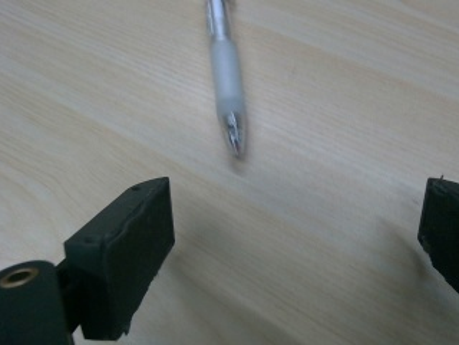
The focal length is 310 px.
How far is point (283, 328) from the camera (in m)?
0.099
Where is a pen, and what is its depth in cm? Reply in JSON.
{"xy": [225, 79], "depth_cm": 12.7}
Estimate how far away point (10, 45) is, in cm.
14.8
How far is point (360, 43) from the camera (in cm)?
14.7
